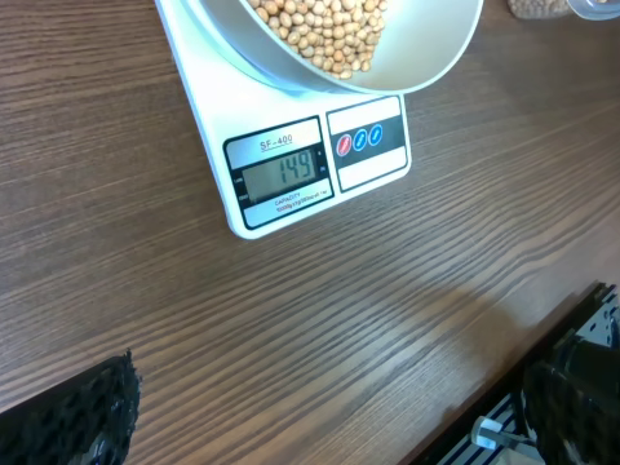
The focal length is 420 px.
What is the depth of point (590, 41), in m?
0.503
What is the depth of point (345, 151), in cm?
28.5
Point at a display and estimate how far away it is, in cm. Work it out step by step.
Location: (284, 173)
Edges: (275, 159), (286, 190)
Size in pixels = sqrt((286 - 275)^2 + (190 - 159)^2) = 33 px
Actual size: about 2.0 cm
Depth = focal length * actual size / size in pixels = 420 * 2.0 / 33 = 25.5 cm
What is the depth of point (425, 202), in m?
0.358
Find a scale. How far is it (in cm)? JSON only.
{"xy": [308, 147], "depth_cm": 26.7}
